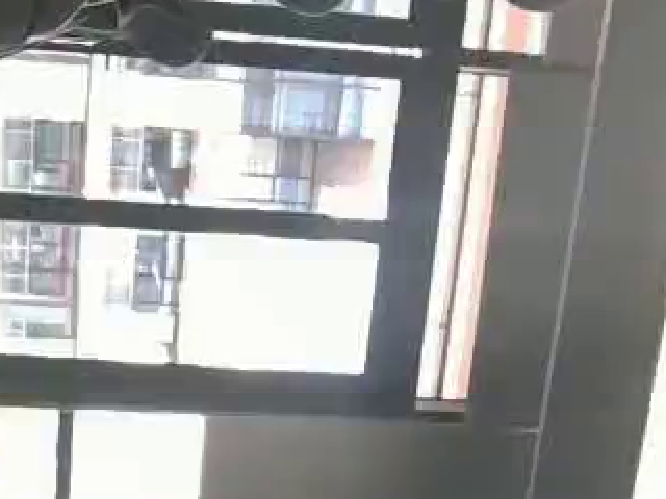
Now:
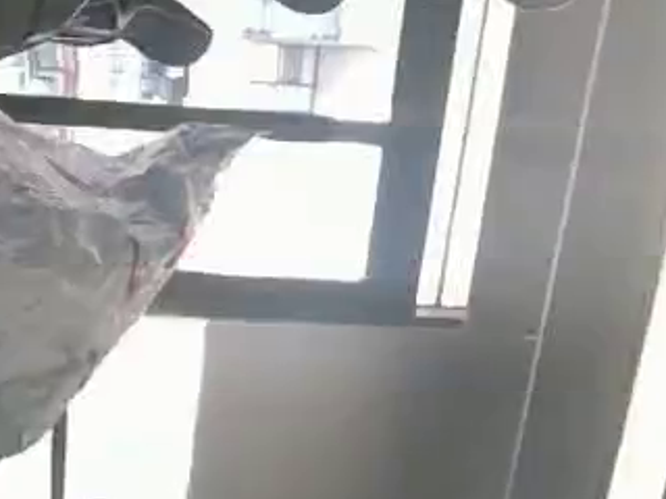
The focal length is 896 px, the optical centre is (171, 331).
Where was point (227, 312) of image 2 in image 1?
[227, 406]
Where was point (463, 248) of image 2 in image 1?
[460, 340]
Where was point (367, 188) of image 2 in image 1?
[365, 285]
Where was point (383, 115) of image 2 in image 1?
[380, 213]
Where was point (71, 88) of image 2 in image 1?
[74, 180]
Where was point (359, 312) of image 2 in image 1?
[358, 406]
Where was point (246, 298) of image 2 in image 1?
[245, 391]
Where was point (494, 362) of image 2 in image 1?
[495, 457]
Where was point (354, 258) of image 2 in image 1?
[353, 352]
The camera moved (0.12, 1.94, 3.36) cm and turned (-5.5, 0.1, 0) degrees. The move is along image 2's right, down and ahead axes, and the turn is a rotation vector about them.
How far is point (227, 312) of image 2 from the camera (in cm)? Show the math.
Match in image 1: (227, 406)
Lens distortion: small
Corrected for the turn = (227, 406) rotated by (5.5, -0.1, 0) degrees = (225, 320)
Disparity in y = 320 − 312 = 8 px, too small to triangulate
Depth by eye ≈ 283.6 cm
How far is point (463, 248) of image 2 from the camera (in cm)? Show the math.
Match in image 1: (460, 340)
Lens distortion: small
Corrected for the turn = (460, 340) rotated by (5.5, -0.1, 0) degrees = (459, 254)
Disparity in y = 254 − 248 = 6 px, too small to triangulate
Depth by eye ≈ 280.6 cm
